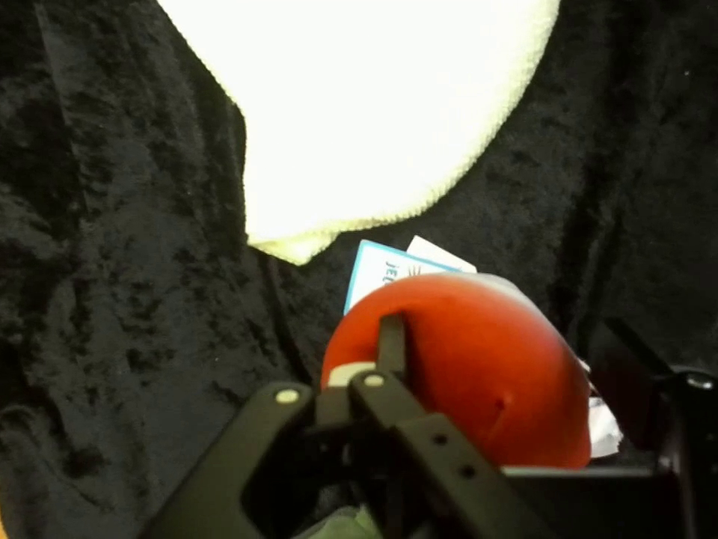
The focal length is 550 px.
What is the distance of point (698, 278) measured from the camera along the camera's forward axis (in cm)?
18.3

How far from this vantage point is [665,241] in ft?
0.603

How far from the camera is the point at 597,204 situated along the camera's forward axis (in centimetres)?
18.6

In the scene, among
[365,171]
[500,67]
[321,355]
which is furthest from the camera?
[321,355]

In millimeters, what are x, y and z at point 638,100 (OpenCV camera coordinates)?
(94, -57, 178)

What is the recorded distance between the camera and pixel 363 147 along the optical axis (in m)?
0.191

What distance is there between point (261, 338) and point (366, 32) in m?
0.122

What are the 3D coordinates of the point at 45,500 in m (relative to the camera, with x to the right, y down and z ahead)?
(-0.140, 0.104, 0.258)

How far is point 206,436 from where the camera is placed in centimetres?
23.8

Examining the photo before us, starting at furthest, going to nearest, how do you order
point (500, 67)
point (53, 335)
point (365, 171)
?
point (53, 335) → point (365, 171) → point (500, 67)

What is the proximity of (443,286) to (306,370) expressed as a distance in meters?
0.092

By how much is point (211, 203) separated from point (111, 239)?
47 mm

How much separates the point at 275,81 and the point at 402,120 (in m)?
0.047

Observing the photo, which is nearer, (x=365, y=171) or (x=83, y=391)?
(x=365, y=171)

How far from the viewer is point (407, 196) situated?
193 millimetres

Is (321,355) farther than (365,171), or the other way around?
(321,355)

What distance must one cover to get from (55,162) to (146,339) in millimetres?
80

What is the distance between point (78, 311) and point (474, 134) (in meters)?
0.178

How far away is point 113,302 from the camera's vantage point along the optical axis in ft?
0.775

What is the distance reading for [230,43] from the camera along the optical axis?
0.648 ft

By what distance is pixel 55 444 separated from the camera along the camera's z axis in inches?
9.95

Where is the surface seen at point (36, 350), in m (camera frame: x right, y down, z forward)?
(-0.138, 0.035, 0.248)

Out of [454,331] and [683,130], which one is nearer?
[454,331]
